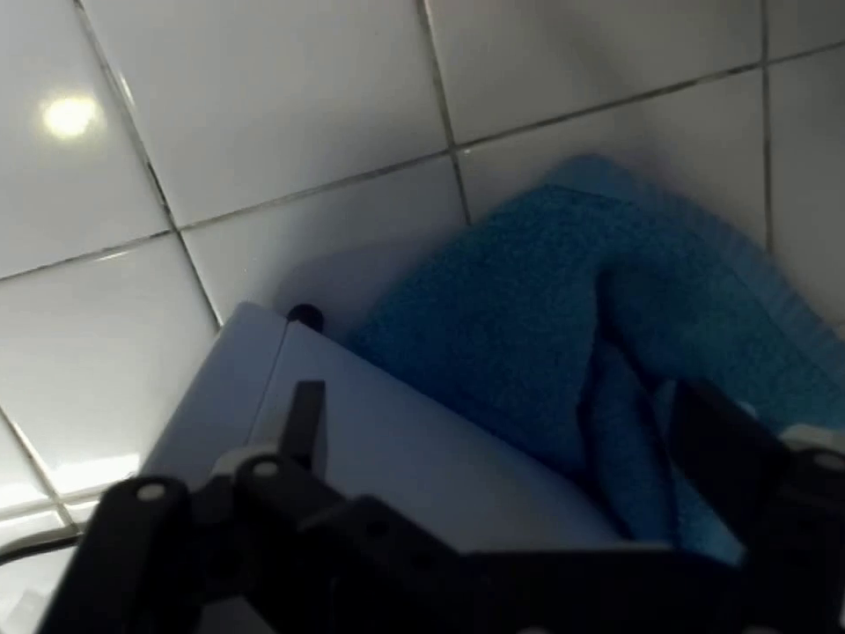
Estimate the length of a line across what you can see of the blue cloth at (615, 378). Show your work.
Actual size: about 11.5 cm
Edges: (554, 470), (723, 221)
Apparent size = sqrt((723 - 554)^2 + (470 - 221)^2) = 301 px
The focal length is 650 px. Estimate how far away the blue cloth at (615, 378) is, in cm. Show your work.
Distance = focal length * actual size / apparent size = 650 * 11.5 / 301 = 24.8 cm
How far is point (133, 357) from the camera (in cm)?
28.2
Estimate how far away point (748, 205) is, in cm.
25.0
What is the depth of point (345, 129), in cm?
23.9
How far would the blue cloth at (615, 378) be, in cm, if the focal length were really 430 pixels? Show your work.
Distance = focal length * actual size / apparent size = 430 * 11.5 / 301 = 16.4 cm
